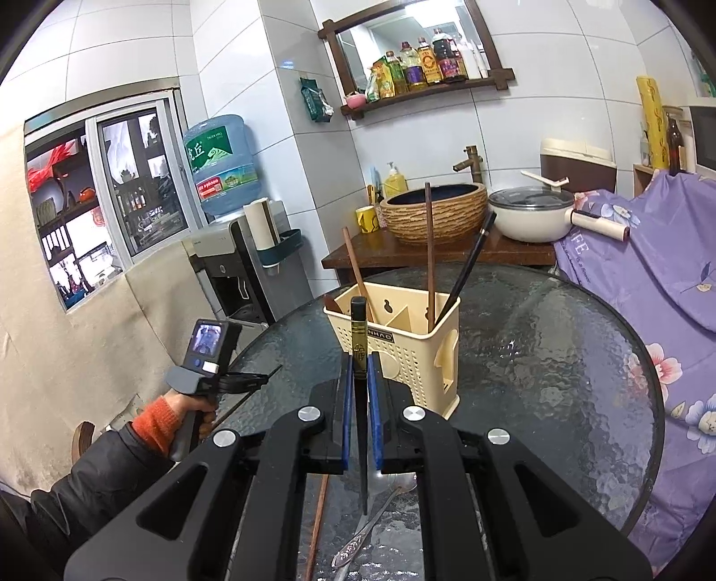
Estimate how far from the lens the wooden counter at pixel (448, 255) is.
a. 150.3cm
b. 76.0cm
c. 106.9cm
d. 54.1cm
b
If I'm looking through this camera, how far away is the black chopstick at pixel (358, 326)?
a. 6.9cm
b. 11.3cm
b
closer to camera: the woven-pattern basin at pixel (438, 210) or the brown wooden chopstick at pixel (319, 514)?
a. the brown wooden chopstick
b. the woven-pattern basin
a
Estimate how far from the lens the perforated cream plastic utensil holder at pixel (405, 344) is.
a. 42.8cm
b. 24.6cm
b
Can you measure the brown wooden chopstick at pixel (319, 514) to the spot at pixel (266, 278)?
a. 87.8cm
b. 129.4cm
a
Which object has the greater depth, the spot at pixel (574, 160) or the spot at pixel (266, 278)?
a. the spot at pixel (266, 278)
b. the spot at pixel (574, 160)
a
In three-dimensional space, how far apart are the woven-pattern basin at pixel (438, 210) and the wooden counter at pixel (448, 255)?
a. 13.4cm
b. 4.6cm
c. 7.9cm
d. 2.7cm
a
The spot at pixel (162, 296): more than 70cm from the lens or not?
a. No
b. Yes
b
